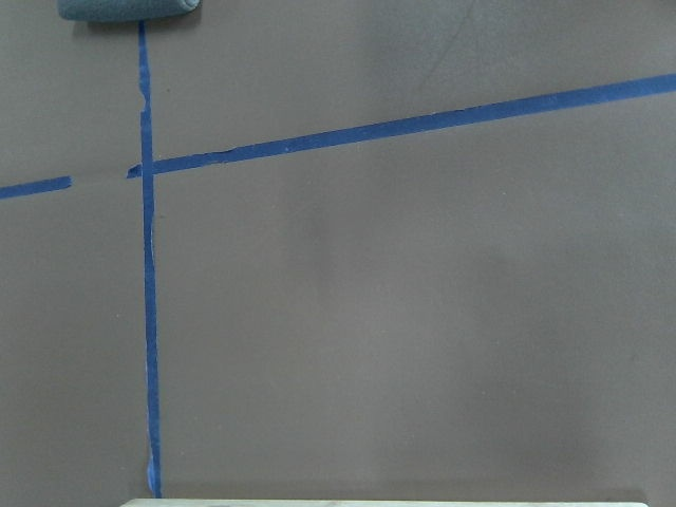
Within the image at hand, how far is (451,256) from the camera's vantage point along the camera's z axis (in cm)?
30.2

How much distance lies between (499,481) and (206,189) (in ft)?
0.887

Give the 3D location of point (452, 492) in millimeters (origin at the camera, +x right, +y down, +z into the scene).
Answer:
(68, 144, 292)

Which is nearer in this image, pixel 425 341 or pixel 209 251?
pixel 425 341

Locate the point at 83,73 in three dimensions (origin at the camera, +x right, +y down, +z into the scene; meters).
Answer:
(-0.207, -0.145, 0.394)

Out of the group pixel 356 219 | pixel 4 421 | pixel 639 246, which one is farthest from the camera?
pixel 4 421

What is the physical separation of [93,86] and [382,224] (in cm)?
26.4

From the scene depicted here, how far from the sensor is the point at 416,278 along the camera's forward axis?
1.008 ft

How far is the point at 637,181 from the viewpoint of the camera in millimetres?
275

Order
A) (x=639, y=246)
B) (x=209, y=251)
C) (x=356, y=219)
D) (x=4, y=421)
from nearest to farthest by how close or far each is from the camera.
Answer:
(x=639, y=246) → (x=356, y=219) → (x=209, y=251) → (x=4, y=421)

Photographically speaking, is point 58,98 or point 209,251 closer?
point 209,251

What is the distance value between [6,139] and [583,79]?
445 mm

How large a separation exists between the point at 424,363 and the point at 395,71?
189 millimetres

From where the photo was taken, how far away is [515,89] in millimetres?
298

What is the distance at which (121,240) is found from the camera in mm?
373

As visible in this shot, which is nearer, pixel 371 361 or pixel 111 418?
pixel 371 361

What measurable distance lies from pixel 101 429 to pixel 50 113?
25.7 centimetres

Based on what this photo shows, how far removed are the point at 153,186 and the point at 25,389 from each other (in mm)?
196

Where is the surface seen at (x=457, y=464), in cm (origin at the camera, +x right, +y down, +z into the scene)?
(7.1, 12.7, 29.2)

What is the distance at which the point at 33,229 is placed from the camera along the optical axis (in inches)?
15.69

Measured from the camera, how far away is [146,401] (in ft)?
1.173

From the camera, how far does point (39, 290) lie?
393mm

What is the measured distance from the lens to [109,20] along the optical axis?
1.237ft
